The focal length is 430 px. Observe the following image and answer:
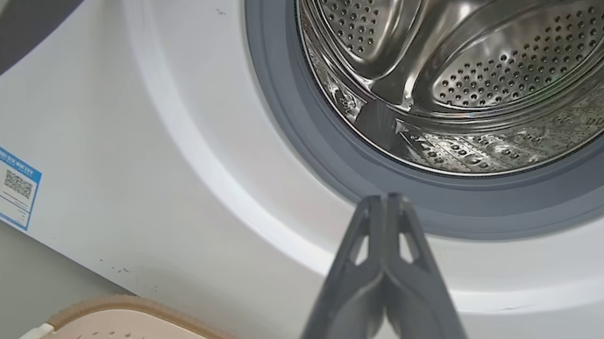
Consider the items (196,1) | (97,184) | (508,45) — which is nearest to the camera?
(196,1)

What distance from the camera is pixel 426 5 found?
63.6cm

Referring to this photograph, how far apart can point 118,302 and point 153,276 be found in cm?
10.6

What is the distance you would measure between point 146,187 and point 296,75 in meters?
0.178

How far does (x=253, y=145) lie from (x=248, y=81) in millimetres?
59

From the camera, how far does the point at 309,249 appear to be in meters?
0.431

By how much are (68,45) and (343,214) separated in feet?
0.825

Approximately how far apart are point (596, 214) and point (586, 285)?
8.2 centimetres

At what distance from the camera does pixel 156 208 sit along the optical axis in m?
0.443

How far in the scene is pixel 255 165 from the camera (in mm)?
402

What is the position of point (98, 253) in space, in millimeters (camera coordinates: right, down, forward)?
(-216, 92, 518)

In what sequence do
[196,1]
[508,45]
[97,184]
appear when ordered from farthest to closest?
[508,45] → [97,184] → [196,1]

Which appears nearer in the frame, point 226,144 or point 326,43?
point 226,144

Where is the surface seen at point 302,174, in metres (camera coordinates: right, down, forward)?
(0.001, 0.005, 0.395)

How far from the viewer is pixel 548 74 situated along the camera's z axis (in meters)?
0.644

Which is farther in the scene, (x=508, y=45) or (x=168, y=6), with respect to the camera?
(x=508, y=45)

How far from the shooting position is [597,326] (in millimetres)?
364

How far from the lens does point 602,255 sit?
34.1 cm

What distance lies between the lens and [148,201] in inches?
17.33

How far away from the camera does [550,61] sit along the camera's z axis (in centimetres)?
63.2

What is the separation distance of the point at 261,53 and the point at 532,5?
0.475 meters

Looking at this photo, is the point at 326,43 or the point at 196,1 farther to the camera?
the point at 326,43

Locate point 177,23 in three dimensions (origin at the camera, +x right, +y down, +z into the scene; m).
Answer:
(-0.089, -0.108, 0.347)
